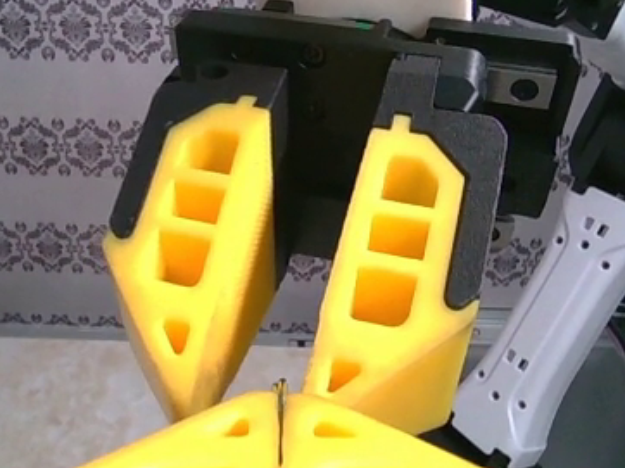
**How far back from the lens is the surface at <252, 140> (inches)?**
5.4in.

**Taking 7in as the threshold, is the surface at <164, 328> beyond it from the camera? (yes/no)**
No.

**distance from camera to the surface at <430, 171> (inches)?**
5.2in.

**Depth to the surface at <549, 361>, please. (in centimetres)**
45.9cm.

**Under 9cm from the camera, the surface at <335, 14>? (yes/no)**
No.

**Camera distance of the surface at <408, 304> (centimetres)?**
12.4cm.

